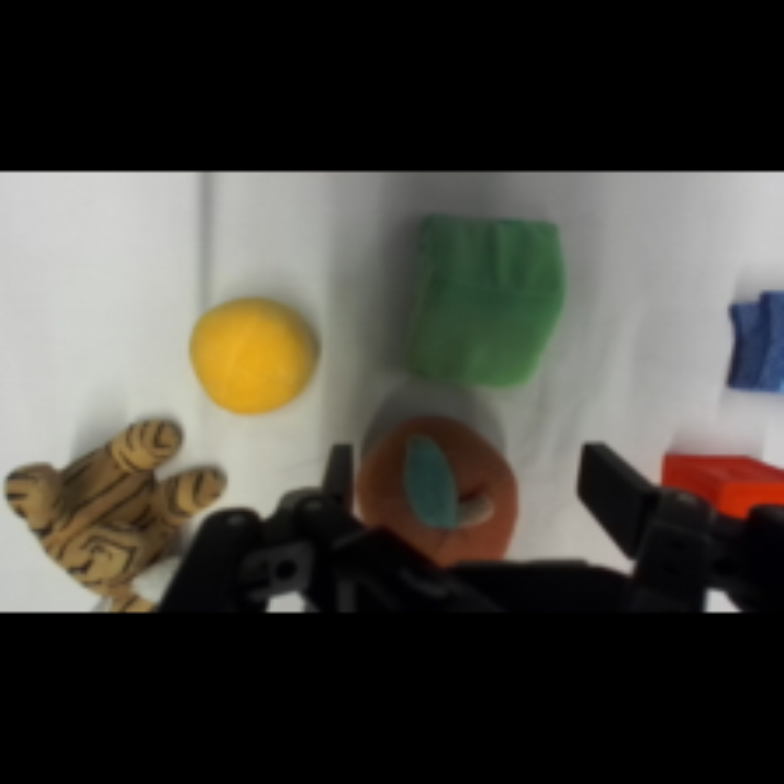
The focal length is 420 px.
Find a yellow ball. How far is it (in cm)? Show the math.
Position in the image: (253, 355)
Edges: (200, 381), (309, 326)
Span in pixels = sqrt((309 - 200)^2 + (381 - 326)^2) = 122 px
Real span ≈ 6.5 cm
Distance from the camera = focal length * real span / span in pixels = 420 * 6.5 / 122 = 22.4 cm
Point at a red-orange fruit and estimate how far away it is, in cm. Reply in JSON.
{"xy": [435, 491], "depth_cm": 20.9}
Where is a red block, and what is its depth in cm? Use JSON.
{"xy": [722, 477], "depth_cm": 23.9}
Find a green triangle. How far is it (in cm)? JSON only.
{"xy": [488, 299], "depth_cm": 22.6}
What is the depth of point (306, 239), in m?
0.263
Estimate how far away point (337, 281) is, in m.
0.266
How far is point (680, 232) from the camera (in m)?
0.261
